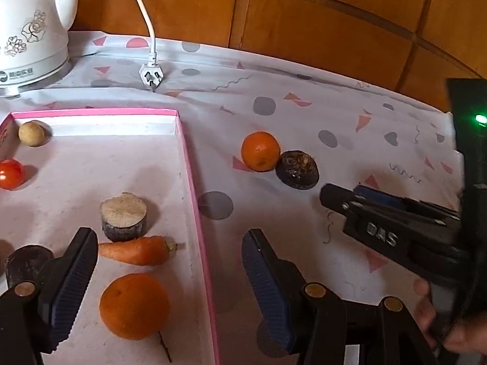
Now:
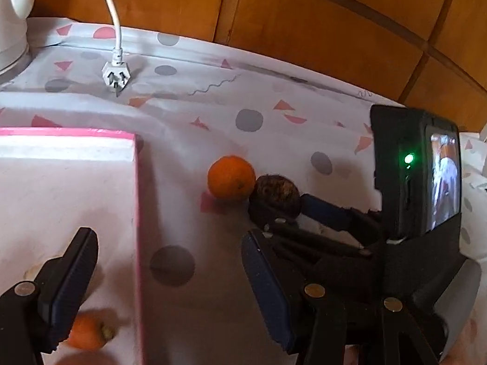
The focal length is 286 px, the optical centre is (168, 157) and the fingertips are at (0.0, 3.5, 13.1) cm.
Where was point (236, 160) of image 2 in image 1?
[265, 135]
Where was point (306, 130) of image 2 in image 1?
[312, 112]
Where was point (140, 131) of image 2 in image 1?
[178, 113]
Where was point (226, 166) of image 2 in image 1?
[256, 139]
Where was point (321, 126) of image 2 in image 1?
[325, 109]
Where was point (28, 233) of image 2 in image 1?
[94, 187]
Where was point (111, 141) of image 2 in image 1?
[157, 117]
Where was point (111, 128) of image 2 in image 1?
[158, 107]
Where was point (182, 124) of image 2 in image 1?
[210, 110]
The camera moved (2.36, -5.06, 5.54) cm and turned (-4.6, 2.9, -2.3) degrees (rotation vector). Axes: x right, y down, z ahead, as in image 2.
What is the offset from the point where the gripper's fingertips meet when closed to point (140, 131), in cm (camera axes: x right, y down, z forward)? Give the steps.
Match in image 1: (178, 113)
Lens distortion: small
With the camera's turn undone = (178, 113) rotated by (4.6, -2.9, 2.3) degrees = (166, 89)
Shift in y = 89 − 131 = -42 px
Pixels from centre = 89 − 157 = -68 px
Depth = (focal length × move down − pixels from centre × move ahead) ÷ shift = (286 × (-5.06) − (-68) × 5.54) ÷ (-42) = (-1447.16 − (-376.72)) ÷ (-42) = -1070.44 ÷ (-42) = 25.5 cm
Right of the camera = (x − centre x) × depth ÷ focal length = (140 − 168) × 25.5 ÷ 286 = -2.5 cm
Down from the camera = (y − centre y) × depth ÷ focal length = (131 − 157) × 25.5 ÷ 286 = -2.3 cm
Offset = (right, down, depth) − fingertips = (-2.5, -2.3, 25.5) − (0.0, 3.5, 13.1) = (-2.5, -5.8, 12.4) cm
Between the fingers? no
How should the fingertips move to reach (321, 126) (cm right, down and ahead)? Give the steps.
Match in image 1: (325, 109)
Lens distortion: too large to triangulate
Estimated depth ≈ 29.5 cm
Right of the camera ≈ 17.8 cm
Down from the camera ≈ -3.6 cm
Offset = (right, down, depth) − fingertips = (17.8, -3.6, 29.5) − (0.0, 3.5, 13.1) = (17.8, -7.1, 16.4) cm
Between the fingers? no
